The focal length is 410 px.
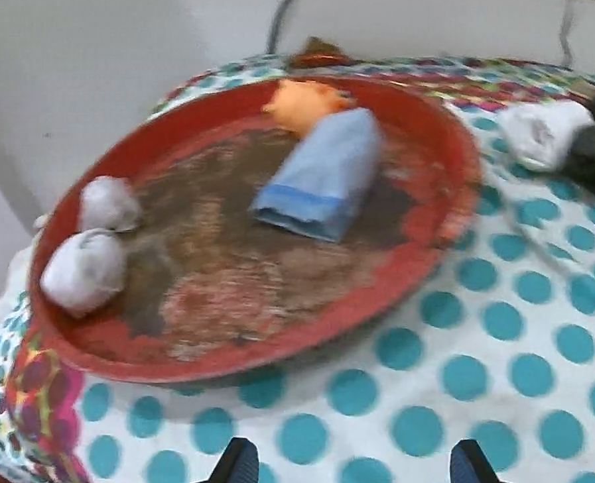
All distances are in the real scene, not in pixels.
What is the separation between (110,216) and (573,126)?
0.349 meters

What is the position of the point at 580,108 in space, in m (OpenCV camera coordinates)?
(0.205, -0.116, 0.245)

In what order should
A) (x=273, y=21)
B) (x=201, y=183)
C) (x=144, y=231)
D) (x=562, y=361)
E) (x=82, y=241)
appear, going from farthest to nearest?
(x=273, y=21)
(x=201, y=183)
(x=144, y=231)
(x=82, y=241)
(x=562, y=361)

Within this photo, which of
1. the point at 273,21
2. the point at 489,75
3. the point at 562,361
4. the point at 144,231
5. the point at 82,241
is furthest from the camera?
the point at 273,21

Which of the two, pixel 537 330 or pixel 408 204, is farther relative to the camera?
pixel 408 204

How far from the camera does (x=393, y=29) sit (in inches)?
18.40

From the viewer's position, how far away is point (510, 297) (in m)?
0.198

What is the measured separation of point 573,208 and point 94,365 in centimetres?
31.1

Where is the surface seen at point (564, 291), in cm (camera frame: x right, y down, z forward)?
(14.9, 2.1, 19.3)

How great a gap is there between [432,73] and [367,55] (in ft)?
0.336

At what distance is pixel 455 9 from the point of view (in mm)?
428

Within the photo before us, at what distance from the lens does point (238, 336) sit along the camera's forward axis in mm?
215

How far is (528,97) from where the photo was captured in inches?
14.61

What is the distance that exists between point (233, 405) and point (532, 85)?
1.490 ft

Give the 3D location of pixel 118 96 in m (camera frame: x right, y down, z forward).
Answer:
(-0.291, -0.248, 0.592)

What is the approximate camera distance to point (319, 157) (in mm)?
260

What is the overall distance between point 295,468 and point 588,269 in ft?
0.664

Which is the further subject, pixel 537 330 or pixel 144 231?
pixel 144 231

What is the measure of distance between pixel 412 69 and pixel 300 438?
434 mm

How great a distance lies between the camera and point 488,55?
45.9 cm

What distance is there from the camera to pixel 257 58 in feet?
1.643

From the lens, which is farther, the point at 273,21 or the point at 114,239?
the point at 273,21

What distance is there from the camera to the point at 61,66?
552mm
